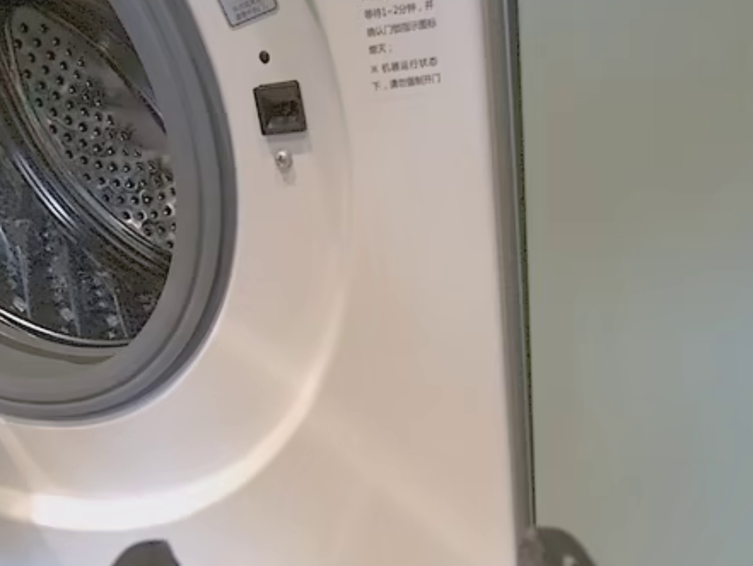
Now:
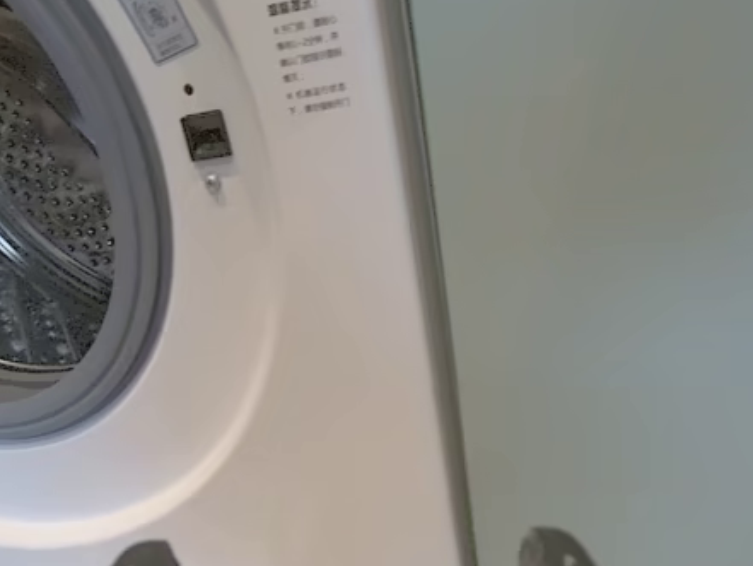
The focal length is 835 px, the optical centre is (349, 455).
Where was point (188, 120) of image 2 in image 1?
[261, 90]
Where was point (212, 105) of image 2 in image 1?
[289, 75]
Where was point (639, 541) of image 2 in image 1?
out of view
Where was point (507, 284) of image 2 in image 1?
[597, 285]
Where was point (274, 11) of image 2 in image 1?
out of view
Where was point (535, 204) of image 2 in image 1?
[636, 199]
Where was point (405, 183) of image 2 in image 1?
[494, 169]
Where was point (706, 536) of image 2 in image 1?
out of view
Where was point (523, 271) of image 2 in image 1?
[616, 271]
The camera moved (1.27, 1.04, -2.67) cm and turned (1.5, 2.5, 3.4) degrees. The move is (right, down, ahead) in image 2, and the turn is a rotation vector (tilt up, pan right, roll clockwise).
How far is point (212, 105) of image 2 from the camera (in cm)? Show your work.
Same point in image 1: (289, 75)
Lens distortion: small
Corrected for the turn = (289, 75) rotated by (-1.5, -2.5, -3.4) degrees = (231, 105)
Disparity in x = 231 - 212 = 19 px
Pixels from centre = 231 - 349 = -118 px
Depth = (focal length × move right - pixels from centre × move ahead) / disparity = (835 × 1.27 - (-118) × (-2.67)) / 19 = (1060.45 - 315.06) / 19 = 745.39 / 19 = 39.2 cm
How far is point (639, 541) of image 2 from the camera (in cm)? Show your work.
Same point in image 1: out of view, so can't triangulate
Depth by eye ≈ 47.1 cm
